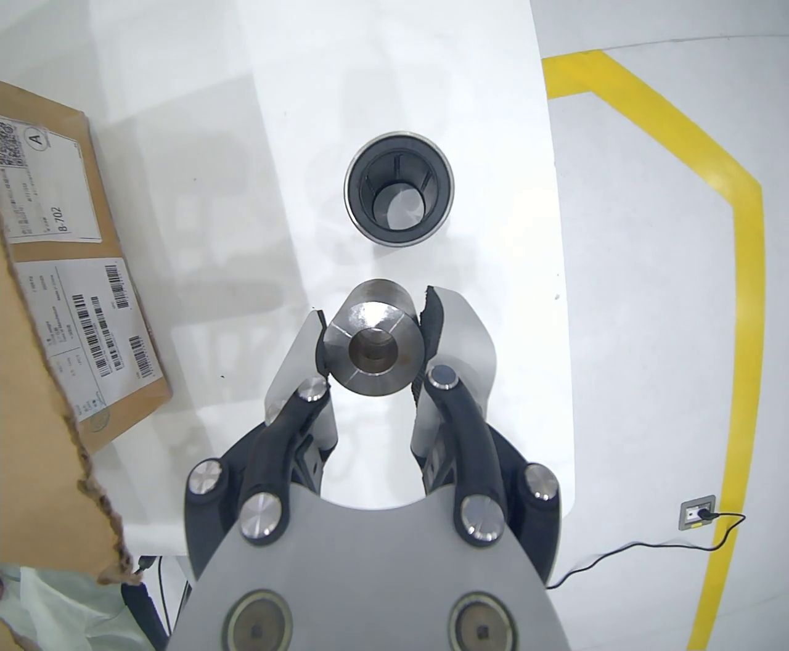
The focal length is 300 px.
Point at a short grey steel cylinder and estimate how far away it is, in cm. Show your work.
Location: (376, 348)
Endpoints: (325, 351), (418, 326)
Span in pixels = sqrt((418 - 325)^2 + (351 - 326)^2) = 96 px
Actual span: about 3.4 cm
Depth = focal length * actual span / span in pixels = 300 * 3.4 / 96 = 10.6 cm
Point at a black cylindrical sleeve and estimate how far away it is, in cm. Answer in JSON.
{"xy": [400, 191], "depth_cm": 19.9}
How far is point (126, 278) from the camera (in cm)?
22.1
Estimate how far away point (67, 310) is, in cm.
17.4
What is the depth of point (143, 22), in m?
0.186
